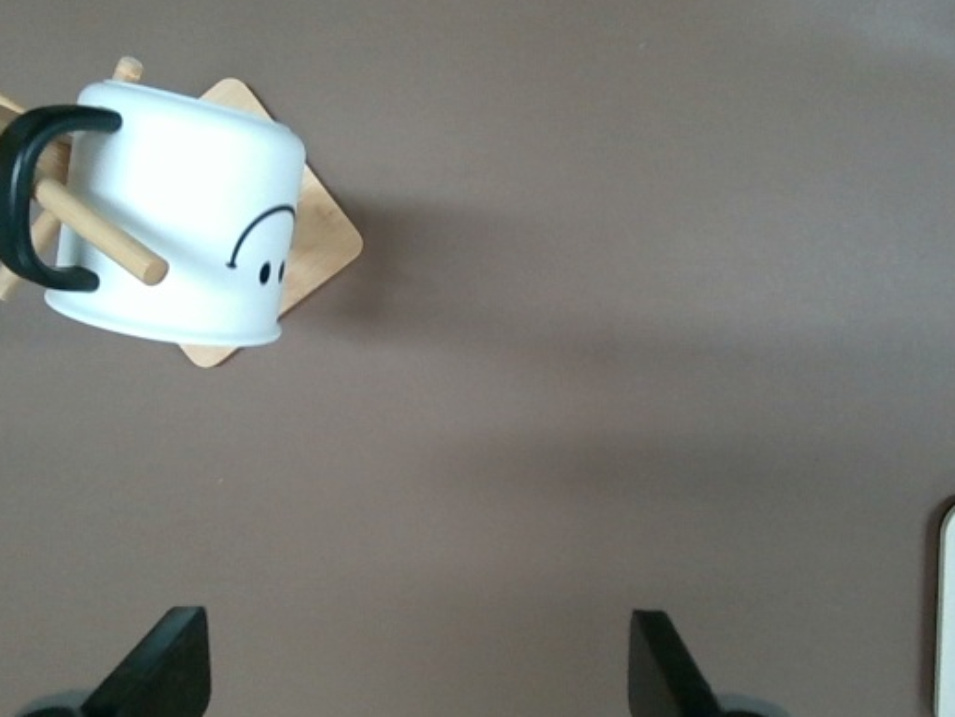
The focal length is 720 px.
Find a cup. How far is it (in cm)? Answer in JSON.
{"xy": [198, 177], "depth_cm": 25.2}
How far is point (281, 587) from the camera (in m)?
0.577
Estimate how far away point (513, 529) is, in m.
0.580
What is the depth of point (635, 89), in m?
0.546
